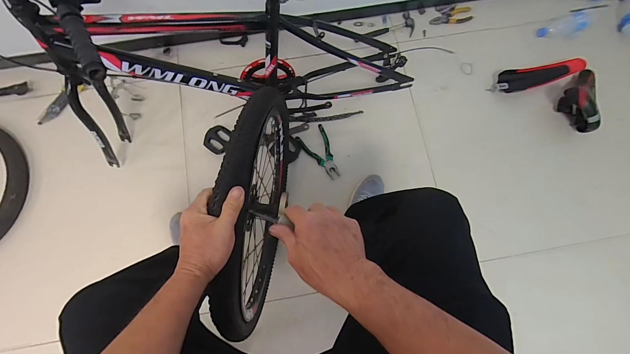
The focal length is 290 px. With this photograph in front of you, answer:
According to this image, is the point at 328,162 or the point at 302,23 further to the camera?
the point at 328,162

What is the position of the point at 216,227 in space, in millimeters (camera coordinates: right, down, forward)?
(-131, 67, 387)

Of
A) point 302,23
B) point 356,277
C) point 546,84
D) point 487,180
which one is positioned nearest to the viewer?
point 356,277

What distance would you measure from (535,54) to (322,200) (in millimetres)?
894

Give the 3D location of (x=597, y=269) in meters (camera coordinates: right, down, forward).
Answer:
(0.971, 0.319, 1.015)

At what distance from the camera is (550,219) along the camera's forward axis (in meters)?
1.046

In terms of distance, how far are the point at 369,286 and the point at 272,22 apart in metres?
0.587

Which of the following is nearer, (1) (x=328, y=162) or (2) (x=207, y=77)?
(2) (x=207, y=77)

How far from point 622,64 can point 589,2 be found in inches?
9.60

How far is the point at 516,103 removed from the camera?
1.042 m

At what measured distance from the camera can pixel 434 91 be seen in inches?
40.48

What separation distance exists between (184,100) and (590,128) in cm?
129.5

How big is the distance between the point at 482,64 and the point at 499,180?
0.440 meters

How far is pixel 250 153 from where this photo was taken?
457 mm

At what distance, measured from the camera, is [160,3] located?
2.693 ft

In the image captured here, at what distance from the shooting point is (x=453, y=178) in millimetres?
1220

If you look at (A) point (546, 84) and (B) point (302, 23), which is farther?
(A) point (546, 84)

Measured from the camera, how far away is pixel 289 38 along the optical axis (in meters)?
0.966

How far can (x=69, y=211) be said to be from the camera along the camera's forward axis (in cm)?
93.4

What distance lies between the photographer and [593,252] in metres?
0.996

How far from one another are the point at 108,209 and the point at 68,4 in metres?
0.685

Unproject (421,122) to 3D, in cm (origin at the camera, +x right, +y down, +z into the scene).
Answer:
(41.0, -21.0, 112.5)

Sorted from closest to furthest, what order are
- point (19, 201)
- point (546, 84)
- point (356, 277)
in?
point (356, 277), point (19, 201), point (546, 84)
